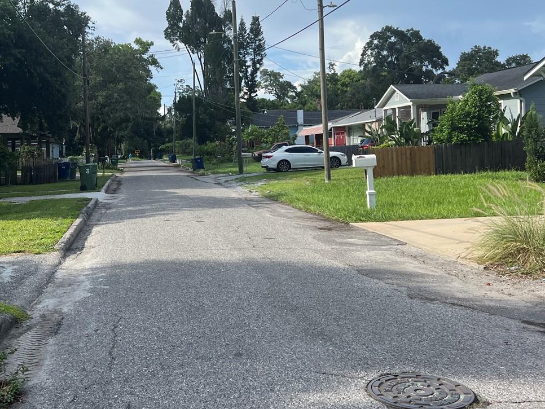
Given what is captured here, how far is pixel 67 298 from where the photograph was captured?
795 centimetres

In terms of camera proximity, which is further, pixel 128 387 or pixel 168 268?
pixel 168 268

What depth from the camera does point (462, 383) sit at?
5007 mm

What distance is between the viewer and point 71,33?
37644 millimetres

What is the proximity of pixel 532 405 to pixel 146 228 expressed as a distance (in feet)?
34.9

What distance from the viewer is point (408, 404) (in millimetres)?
4577

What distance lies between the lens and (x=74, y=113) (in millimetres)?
51835

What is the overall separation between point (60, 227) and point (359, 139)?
3833 cm

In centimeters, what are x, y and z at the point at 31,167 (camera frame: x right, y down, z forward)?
(-1297, -198, 3487)

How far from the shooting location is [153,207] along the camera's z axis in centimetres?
1901

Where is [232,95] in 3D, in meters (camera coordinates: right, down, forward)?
(-4.30, -11.79, 71.31)

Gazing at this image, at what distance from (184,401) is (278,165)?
1234 inches

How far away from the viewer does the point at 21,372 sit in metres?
5.34

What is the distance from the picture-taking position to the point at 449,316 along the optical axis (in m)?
6.95

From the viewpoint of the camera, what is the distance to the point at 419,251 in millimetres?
11120

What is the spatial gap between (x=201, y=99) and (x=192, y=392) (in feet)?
211

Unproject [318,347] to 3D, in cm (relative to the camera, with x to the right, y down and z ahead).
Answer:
(38, 121, 586)

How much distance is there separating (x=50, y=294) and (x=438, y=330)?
15.3ft

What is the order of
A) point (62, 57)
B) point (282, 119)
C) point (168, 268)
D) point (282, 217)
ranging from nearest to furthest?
point (168, 268) → point (282, 217) → point (62, 57) → point (282, 119)

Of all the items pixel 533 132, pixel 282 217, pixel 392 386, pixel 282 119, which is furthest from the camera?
pixel 282 119

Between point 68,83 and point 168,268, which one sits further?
point 68,83

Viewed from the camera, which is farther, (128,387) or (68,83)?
(68,83)

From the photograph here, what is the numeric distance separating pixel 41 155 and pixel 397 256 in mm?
32039
